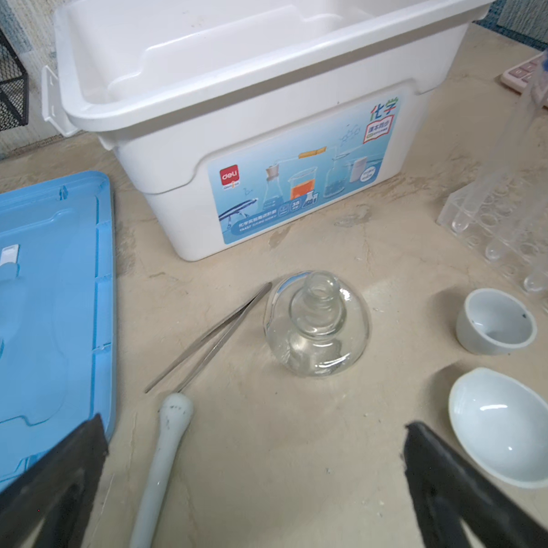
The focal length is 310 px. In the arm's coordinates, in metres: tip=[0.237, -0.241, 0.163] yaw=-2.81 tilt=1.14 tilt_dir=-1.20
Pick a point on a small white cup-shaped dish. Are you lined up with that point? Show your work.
Small white cup-shaped dish: at (497, 323)
Where the gripper would land if lowered vertically: (269, 487)
Gap right in the image ≈ 0.185 m
Gap up in the image ≈ 0.096 m
Image right, in the arm's axes = (cos(yaw), sin(yaw)) = (cos(-2.81), sin(-2.81)) = (-0.946, -0.326)
Image up, in the arm's axes = (-sin(yaw), cos(yaw)) = (0.326, -0.946)
Move = gap right · image right + gap up · image up = 0.185 · (-0.946, -0.326) + 0.096 · (0.326, -0.946) = (-0.144, -0.151) m
Goal = tip + move = (0.237, -0.241) + (-0.144, -0.151) = (0.093, -0.392) m
Distance to move = √((-0.144)² + (-0.151)²) = 0.209 m
Lined up (within 0.02 m)? 0.209 ≥ 0.02, so no
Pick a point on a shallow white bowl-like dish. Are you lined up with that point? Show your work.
Shallow white bowl-like dish: at (508, 428)
Where the gripper would land if lowered vertically: (269, 487)
Gap right in the image ≈ 0.164 m
Gap up in the image ≈ 0.027 m
Image right, in the arm's axes = (cos(yaw), sin(yaw)) = (cos(-2.81), sin(-2.81)) = (-0.946, -0.326)
Image up, in the arm's axes = (-sin(yaw), cos(yaw)) = (0.326, -0.946)
Move = gap right · image right + gap up · image up = 0.164 · (-0.946, -0.326) + 0.027 · (0.326, -0.946) = (-0.146, -0.079) m
Goal = tip + move = (0.237, -0.241) + (-0.146, -0.079) = (0.091, -0.320) m
Distance to move = √((-0.146)² + (-0.079)²) = 0.166 m
Lined up (within 0.02 m)? 0.166 ≥ 0.02, so no
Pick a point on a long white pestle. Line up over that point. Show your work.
Long white pestle: at (163, 455)
Where the gripper would land if lowered vertically: (269, 487)
Gap right in the image ≈ -0.072 m
Gap up in the image ≈ 0.017 m
Image right, in the arm's axes = (cos(yaw), sin(yaw)) = (cos(-2.81), sin(-2.81)) = (-0.946, -0.326)
Image up, in the arm's axes = (-sin(yaw), cos(yaw)) = (0.326, -0.946)
Move = gap right · image right + gap up · image up = -0.072 · (-0.946, -0.326) + 0.017 · (0.326, -0.946) = (0.074, 0.007) m
Goal = tip + move = (0.237, -0.241) + (0.074, 0.007) = (0.311, -0.234) m
Distance to move = √(0.074² + 0.007²) = 0.074 m
Already lined up (within 0.02 m)? 0.074 ≥ 0.02, so no
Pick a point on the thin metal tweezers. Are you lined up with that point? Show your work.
Thin metal tweezers: at (224, 323)
Where the gripper would land if lowered vertically: (269, 487)
Gap right in the image ≈ -0.036 m
Gap up in the image ≈ 0.117 m
Image right, in the arm's axes = (cos(yaw), sin(yaw)) = (cos(-2.81), sin(-2.81)) = (-0.946, -0.326)
Image up, in the arm's axes = (-sin(yaw), cos(yaw)) = (0.326, -0.946)
Move = gap right · image right + gap up · image up = -0.036 · (-0.946, -0.326) + 0.117 · (0.326, -0.946) = (0.072, -0.099) m
Goal = tip + move = (0.237, -0.241) + (0.072, -0.099) = (0.309, -0.340) m
Distance to move = √(0.072² + (-0.099)²) = 0.122 m
Lined up (within 0.02 m)? 0.122 ≥ 0.02, so no
